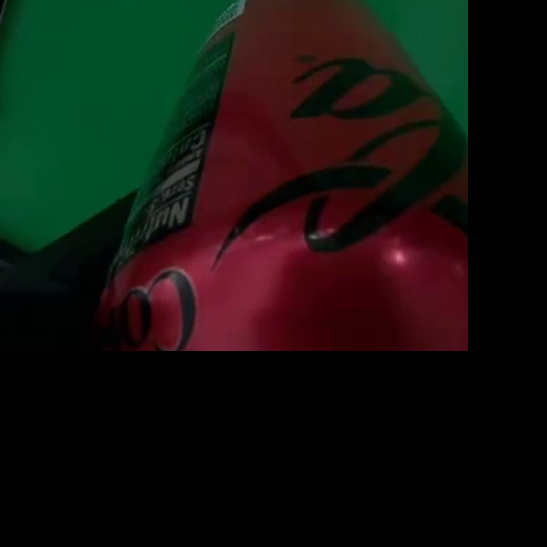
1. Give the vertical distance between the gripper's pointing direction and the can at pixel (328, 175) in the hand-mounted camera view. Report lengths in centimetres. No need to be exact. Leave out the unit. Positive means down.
-3
